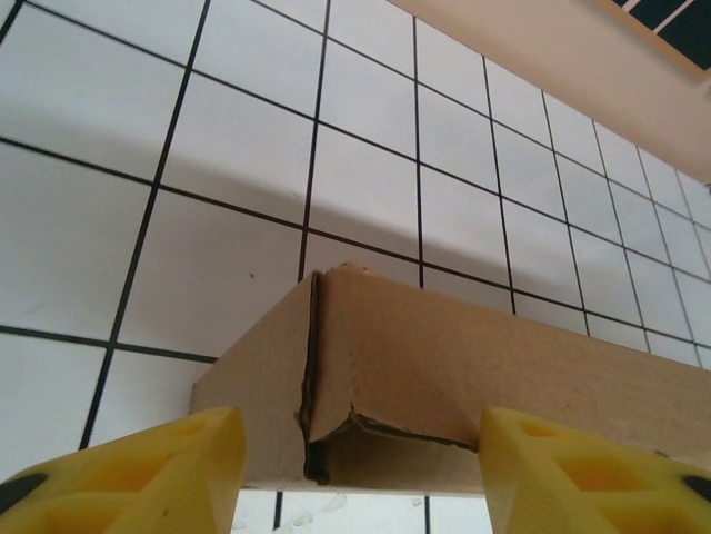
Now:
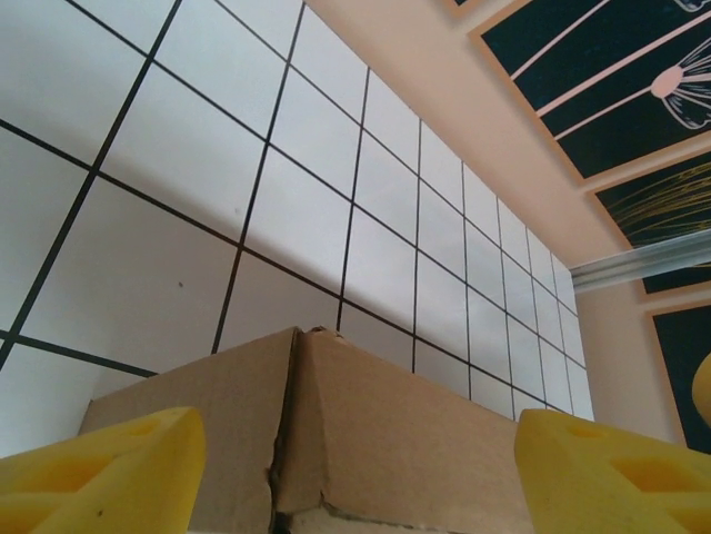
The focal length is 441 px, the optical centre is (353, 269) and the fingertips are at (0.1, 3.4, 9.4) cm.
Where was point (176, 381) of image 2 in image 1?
[236, 355]
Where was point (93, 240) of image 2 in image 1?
[166, 250]
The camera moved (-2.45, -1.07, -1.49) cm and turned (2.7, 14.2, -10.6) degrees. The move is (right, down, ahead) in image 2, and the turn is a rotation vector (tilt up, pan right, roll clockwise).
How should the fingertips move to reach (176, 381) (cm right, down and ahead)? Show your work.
In image 1: (236, 355)
Lens distortion: small
Without the rotation = (236, 355) rotated by (-2.7, -14.2, 10.6) degrees = (88, 351)
Parallax in x = 88 - 176 = -88 px
Pixels from centre = 88 - 353 = -265 px
Depth = (focal length * move right - pixels from centre * move ahead) / parallax = (441 * (-2.45) - (-265) * (-1.49)) / (-88) = (-1080.45 - 394.85) / (-88) = -1475.3 / (-88) = 16.8 cm
Right of the camera = (x - centre x) * depth / focal length = (176 - 353) * 16.8 / 441 = -6.7 cm
Down from the camera = (y - centre y) * depth / focal length = (381 - 269) * 16.8 / 441 = 4.3 cm
From the fingertips = (right, down, depth) - fingertips = (-6.7, 4.3, 16.8) - (0.1, 3.4, 9.4) = (-6.8, 0.9, 7.4) cm
Is that point where the fingertips would close? no
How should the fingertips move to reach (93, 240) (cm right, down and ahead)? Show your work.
In image 1: (166, 250)
Lens distortion: small
Without the rotation = (166, 250) rotated by (-2.7, -14.2, 10.6) degrees = (26, 219)
Parallax in x = 26 - 93 = -67 px
Pixels from centre = 26 - 353 = -327 px
Depth = (focal length * move right - pixels from centre * move ahead) / parallax = (441 * (-2.45) - (-327) * (-1.49)) / (-67) = (-1080.45 - 487.23) / (-67) = -1567.68 / (-67) = 23.4 cm
Right of the camera = (x - centre x) * depth / focal length = (93 - 353) * 23.4 / 441 = -13.8 cm
Down from the camera = (y - centre y) * depth / focal length = (240 - 269) * 23.4 / 441 = -1.5 cm
From the fingertips = (right, down, depth) - fingertips = (-13.8, -1.5, 23.4) - (0.1, 3.4, 9.4) = (-13.9, -4.9, 14.0) cm
Is that point where the fingertips would close? no
